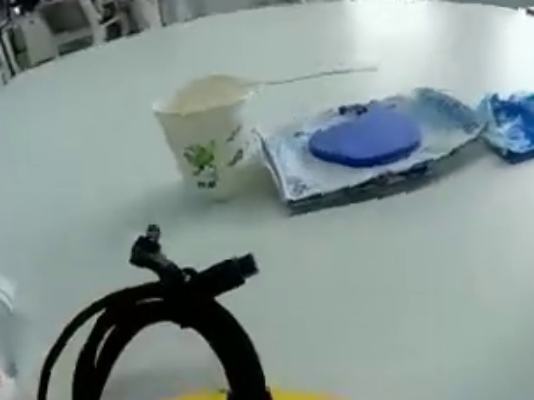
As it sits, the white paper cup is 0.081 m tall.
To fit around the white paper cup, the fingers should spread 0.060 m.
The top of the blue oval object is 0.017 m above the table.
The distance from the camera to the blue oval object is 0.309 m.
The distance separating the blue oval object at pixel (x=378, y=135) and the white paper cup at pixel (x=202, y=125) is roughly 0.161 m.
